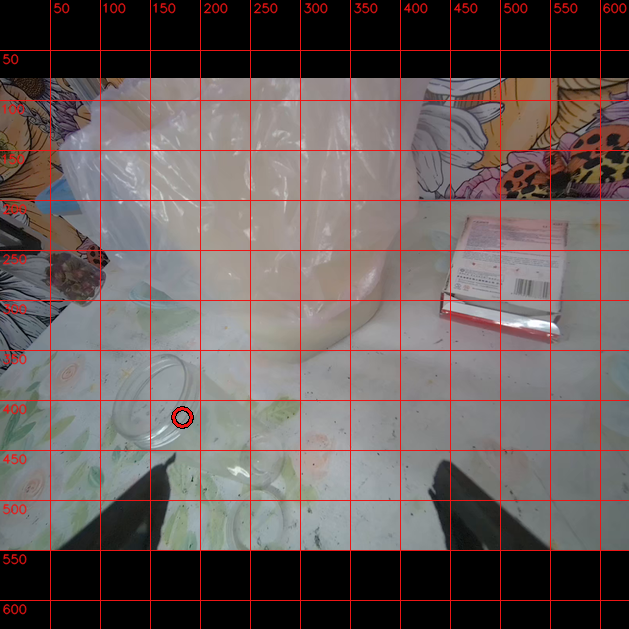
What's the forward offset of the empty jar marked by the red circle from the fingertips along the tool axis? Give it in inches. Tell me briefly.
About 2.1 in along the axis.
